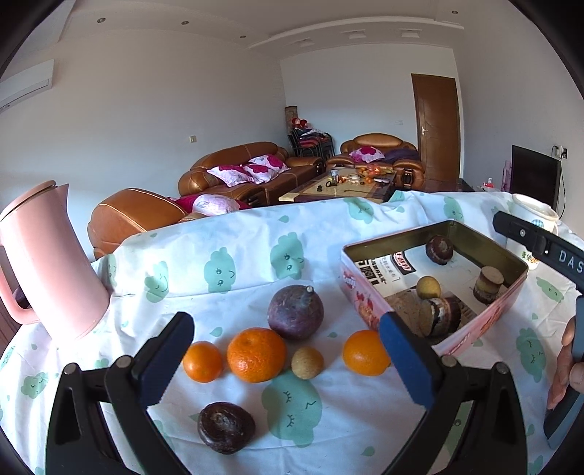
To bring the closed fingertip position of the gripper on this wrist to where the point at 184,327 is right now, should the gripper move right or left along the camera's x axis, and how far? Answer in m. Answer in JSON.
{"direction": "left", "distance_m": 0.046}

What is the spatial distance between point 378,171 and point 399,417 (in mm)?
2156

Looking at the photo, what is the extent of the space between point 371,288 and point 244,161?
9.830 ft

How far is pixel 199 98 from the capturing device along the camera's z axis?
2316 mm

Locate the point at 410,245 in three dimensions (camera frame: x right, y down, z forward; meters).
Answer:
(0.168, -0.006, 0.266)

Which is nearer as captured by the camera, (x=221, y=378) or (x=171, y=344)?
(x=171, y=344)

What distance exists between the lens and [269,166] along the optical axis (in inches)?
109.94

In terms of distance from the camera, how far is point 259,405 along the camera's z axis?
0.14 m

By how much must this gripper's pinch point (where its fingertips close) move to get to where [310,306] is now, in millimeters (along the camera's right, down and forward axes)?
(20, 11, 46)

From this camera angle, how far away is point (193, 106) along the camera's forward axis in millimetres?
2273

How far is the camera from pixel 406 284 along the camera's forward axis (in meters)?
0.23

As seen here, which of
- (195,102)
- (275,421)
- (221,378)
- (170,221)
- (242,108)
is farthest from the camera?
(242,108)

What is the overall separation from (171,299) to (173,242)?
0.272 ft

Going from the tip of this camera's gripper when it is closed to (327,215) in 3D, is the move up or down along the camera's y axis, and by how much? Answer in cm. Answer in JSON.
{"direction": "up", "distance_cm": 8.0}

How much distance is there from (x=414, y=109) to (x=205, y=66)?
3.57m

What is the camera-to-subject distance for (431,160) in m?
3.29

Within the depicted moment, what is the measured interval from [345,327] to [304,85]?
15.834 feet

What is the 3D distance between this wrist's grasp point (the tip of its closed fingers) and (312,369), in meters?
0.06

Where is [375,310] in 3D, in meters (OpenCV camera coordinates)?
(0.075, 0.050, 0.171)

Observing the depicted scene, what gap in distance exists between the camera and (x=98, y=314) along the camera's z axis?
0.23m

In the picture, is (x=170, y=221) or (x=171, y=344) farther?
(x=170, y=221)

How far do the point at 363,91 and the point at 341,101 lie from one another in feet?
1.60

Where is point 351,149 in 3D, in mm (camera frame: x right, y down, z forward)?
(1172, -1768, 3554)

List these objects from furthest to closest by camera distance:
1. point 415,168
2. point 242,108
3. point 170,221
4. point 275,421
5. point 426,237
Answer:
point 242,108
point 415,168
point 170,221
point 426,237
point 275,421

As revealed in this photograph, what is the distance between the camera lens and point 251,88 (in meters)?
3.07

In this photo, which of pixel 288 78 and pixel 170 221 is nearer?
pixel 170 221

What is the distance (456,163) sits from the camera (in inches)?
120.57
